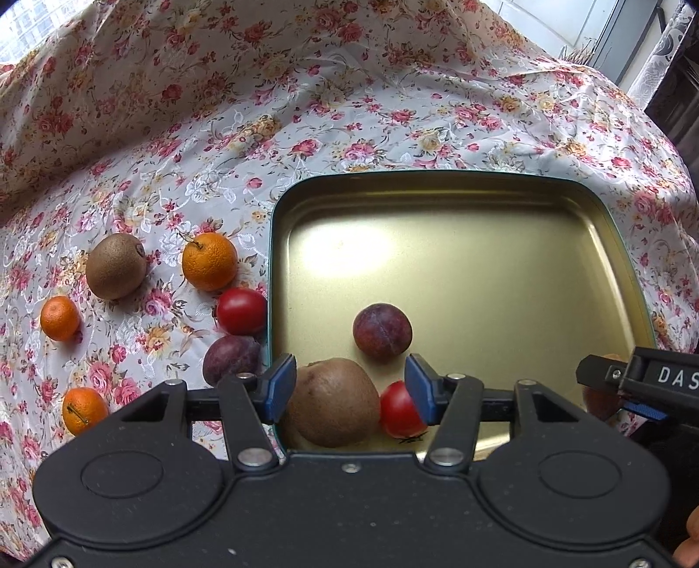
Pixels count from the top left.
Operator: Seen from the camera, which is farther off, the plum located at (382, 332) or the gold tray located at (480, 206)?
Robot: the gold tray
Operator: Seen from the camera, which is farther off, the surface at (151, 74) or the red tomato located at (399, 415)?
Robot: the surface at (151, 74)
Operator: Seen from the camera, which is farther off, the surface at (195, 322) or the surface at (185, 151)?
Robot: the surface at (185, 151)
Operator: Seen from the camera, which is farther off, the surface at (270, 342) or the surface at (282, 24)?
Robot: the surface at (282, 24)
Operator: What is the distance between the surface at (548, 330) and the plum located at (382, 332), measured point to point?
Robot: about 14.1 cm
Operator: Give me the range from the camera to the surface at (548, 330).
Robot: about 22.3 cm
Operator: Along the viewing direction, how far away is the surface at (215, 327)?
Robot: about 22.1 cm
